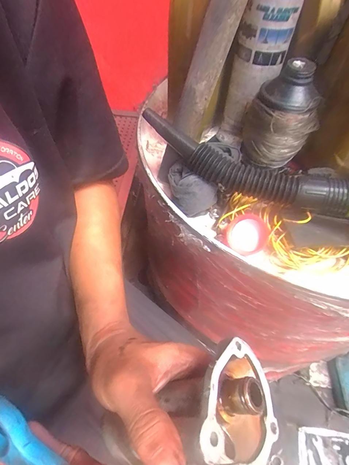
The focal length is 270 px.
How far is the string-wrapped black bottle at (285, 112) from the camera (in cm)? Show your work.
Opposite edges: (314, 62), (252, 164)
Real size ≈ 15.2 cm
Size in pixels = sqrt((314 - 252)^2 + (164 - 62)^2) = 119 px
Distance from the camera = focal length * real size / size in pixels = 270 * 15.2 / 119 = 34.5 cm
